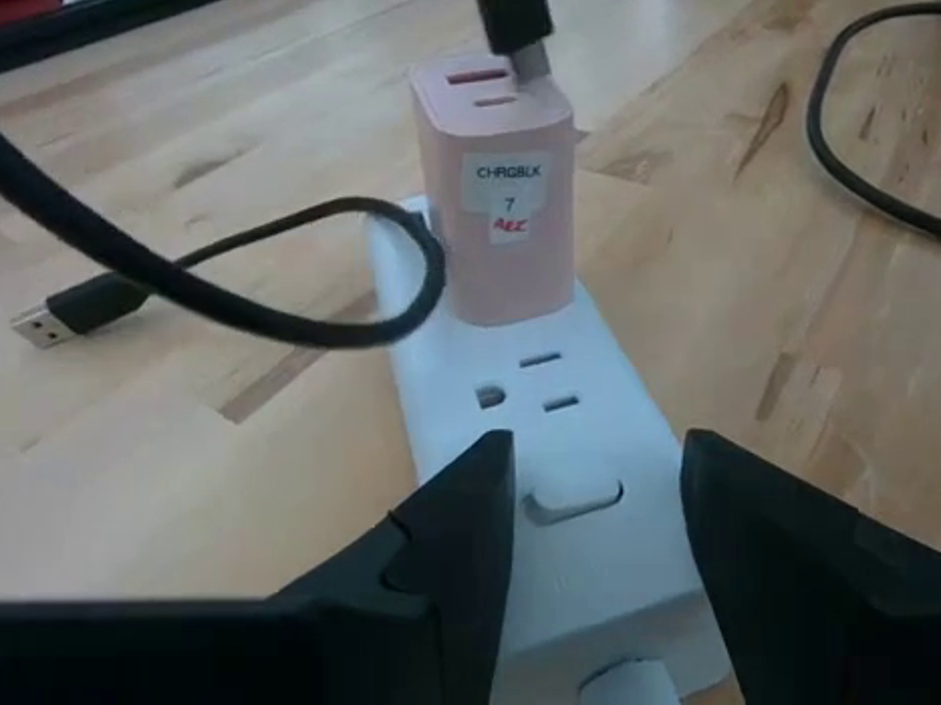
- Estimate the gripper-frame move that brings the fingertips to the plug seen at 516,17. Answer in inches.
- Go 0.6 inches left, 2.8 inches up and 1.3 inches forward.
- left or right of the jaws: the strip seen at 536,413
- Going by the photo, left.
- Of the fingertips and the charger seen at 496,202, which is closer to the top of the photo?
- The charger seen at 496,202 is nearer the top of the photo than the fingertips.
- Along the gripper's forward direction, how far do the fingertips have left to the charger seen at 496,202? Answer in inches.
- 1.1 inches or so.
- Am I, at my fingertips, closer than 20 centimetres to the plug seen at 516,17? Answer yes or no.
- Yes
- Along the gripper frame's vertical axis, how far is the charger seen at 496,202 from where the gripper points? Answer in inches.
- Go 1.5 inches up.
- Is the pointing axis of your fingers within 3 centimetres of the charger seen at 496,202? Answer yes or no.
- No
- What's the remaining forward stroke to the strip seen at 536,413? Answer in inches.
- 0.6 inches along the approach axis.
